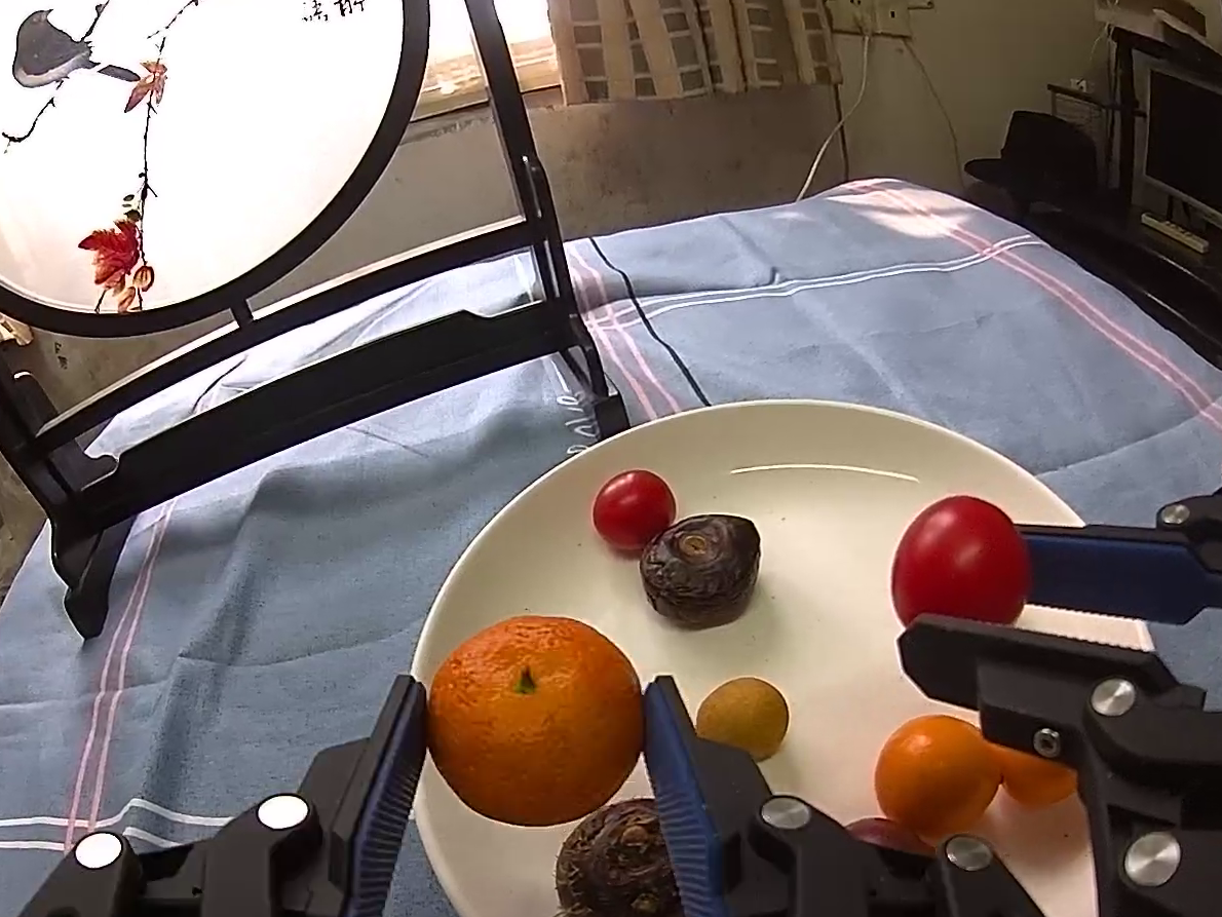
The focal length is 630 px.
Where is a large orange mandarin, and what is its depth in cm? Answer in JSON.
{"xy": [537, 736], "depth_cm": 10.6}
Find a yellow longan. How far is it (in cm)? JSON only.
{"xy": [742, 718], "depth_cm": 17.2}
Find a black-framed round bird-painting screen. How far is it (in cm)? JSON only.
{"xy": [162, 89], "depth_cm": 21.3}
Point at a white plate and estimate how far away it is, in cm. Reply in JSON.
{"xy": [799, 423], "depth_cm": 25.6}
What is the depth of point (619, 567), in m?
0.248
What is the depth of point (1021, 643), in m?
0.077
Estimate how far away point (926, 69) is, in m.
0.759
